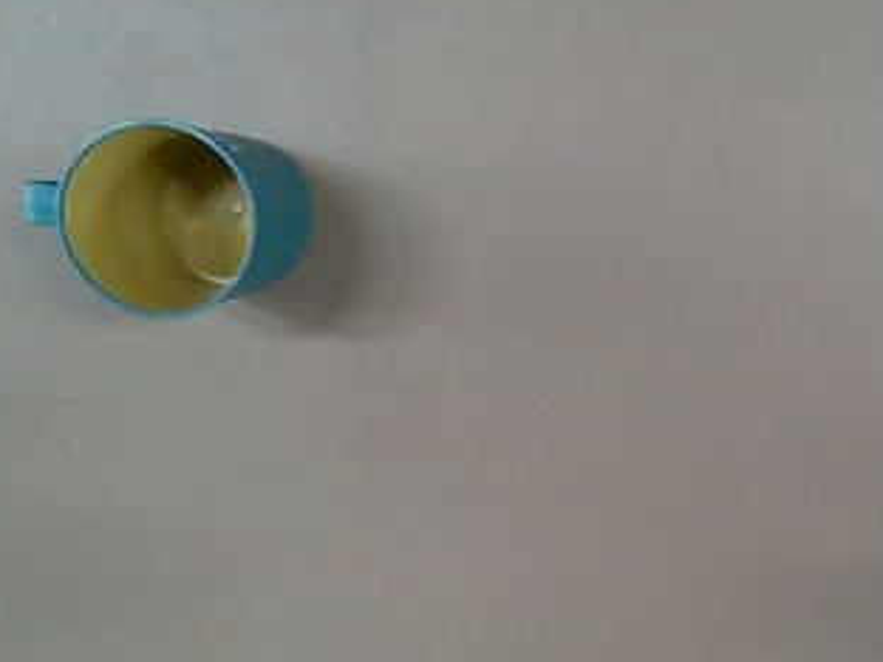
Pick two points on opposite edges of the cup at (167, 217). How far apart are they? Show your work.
Actual size ≈ 12.2 cm
Opposite edges: (24, 217), (309, 217)
Apparent size = 309 − 24 = 285 px
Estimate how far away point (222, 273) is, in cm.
54.3
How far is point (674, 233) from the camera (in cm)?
53.8
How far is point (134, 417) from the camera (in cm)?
55.5
